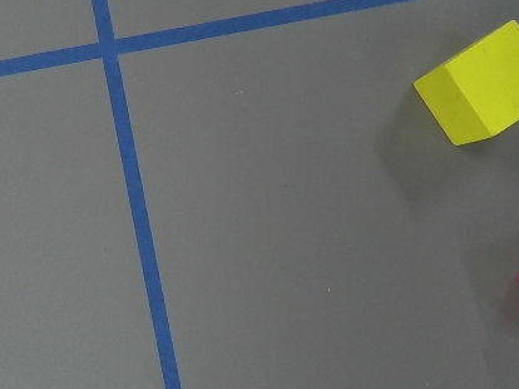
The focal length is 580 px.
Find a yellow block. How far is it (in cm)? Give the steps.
Pixel: (499, 78)
Edge pixels: (464, 50), (512, 123)
Size in the image = √((512 - 464)² + (123 - 50)²) = 87 px
Physical size ≈ 5.0 cm
Distance from the camera = focal length × physical size / size in the image = 580 × 5.0 / 87 = 33.3 cm
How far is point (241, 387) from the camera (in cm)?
37.5
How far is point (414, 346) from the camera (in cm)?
37.8
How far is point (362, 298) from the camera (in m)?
0.378
